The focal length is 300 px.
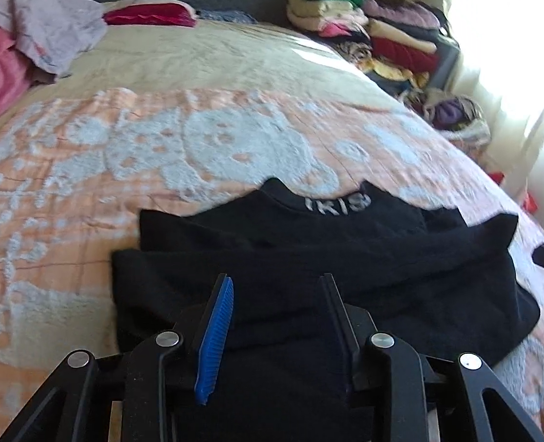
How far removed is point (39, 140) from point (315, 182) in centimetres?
38.3

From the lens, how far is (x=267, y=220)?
28.2cm

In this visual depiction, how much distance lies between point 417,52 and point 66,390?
6.517 feet

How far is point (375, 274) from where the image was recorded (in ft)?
0.795

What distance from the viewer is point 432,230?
0.336 m

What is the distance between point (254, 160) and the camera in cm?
38.3

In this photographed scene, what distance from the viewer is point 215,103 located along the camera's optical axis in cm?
48.8

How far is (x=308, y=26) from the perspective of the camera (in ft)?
4.777

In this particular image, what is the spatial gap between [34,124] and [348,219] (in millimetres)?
474

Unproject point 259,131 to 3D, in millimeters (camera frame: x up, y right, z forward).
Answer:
(134, -20, 439)

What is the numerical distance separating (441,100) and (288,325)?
5.477ft

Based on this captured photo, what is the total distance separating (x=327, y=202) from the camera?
32.4 centimetres

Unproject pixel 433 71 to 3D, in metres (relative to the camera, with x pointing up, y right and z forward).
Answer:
(0.939, 1.029, 1.537)

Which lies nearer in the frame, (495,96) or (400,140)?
(400,140)

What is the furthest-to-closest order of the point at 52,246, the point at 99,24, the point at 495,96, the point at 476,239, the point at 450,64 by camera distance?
the point at 450,64, the point at 495,96, the point at 99,24, the point at 476,239, the point at 52,246

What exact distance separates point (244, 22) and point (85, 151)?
1508mm

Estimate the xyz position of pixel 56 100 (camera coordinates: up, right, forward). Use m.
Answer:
(0.211, -0.386, 0.402)

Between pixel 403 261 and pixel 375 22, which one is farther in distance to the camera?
pixel 375 22

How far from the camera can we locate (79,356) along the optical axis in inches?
2.47

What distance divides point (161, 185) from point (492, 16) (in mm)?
2038

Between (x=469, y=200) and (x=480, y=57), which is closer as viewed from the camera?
(x=469, y=200)

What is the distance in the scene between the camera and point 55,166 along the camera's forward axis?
0.291 m

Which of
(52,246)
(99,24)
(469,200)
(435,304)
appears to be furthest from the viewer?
(99,24)
